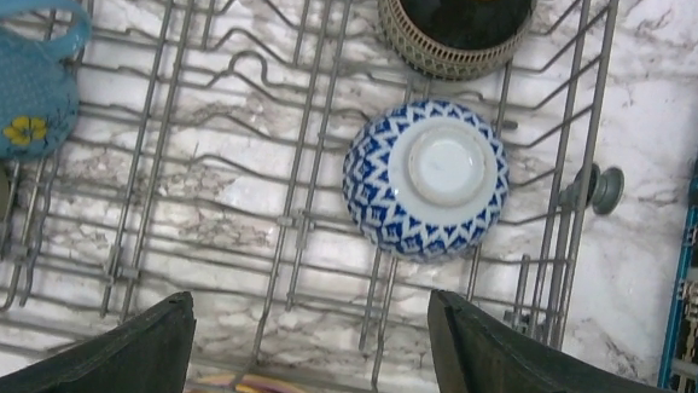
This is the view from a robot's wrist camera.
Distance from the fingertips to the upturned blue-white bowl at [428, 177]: 15.9 cm.
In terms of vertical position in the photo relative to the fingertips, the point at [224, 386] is further down.
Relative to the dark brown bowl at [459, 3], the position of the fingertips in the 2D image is lower.
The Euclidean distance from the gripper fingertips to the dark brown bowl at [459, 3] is 23.9 cm.
